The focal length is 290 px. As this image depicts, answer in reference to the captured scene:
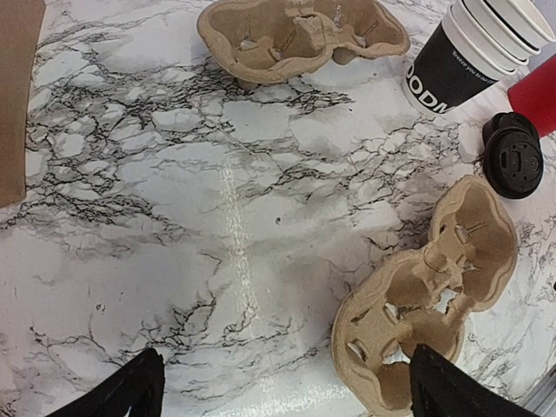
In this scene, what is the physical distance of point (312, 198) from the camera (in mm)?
227

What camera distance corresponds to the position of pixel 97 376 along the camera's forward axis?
0.509 feet

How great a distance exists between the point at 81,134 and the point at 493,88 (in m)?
0.55

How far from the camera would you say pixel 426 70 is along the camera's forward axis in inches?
9.57

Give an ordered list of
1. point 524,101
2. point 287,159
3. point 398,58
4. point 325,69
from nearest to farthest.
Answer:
point 287,159 → point 325,69 → point 398,58 → point 524,101

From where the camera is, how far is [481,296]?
0.658ft

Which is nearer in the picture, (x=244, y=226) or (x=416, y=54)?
(x=244, y=226)

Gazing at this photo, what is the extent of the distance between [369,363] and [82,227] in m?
0.24

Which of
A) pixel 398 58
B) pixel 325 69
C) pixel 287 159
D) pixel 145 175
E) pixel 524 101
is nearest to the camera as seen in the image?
pixel 145 175

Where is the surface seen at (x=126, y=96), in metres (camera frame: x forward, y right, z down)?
(0.211, -0.133, -0.100)

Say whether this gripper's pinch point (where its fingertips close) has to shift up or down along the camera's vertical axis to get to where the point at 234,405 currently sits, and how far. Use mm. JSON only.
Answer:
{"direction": "down", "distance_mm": 80}

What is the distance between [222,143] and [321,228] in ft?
0.33

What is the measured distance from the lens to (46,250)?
0.17 meters

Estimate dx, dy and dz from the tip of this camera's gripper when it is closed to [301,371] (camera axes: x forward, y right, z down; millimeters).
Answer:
(98, 12, 60)

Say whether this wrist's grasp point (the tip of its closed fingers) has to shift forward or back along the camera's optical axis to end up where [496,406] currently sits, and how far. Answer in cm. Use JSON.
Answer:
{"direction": "back", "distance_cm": 4.4}

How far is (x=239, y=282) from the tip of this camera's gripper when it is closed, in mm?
109

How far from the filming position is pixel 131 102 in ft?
0.69

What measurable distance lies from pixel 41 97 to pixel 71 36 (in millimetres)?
81

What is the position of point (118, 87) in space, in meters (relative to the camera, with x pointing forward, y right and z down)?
(0.211, -0.143, -0.110)

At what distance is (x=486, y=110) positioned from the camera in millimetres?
332

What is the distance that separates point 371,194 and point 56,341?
0.28m

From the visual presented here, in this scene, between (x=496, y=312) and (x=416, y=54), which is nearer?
(x=496, y=312)

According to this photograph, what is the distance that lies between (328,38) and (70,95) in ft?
0.78

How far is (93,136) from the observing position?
0.644ft

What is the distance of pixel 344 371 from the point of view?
150 millimetres

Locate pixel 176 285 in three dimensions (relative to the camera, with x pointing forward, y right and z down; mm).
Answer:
(187, -72, 48)
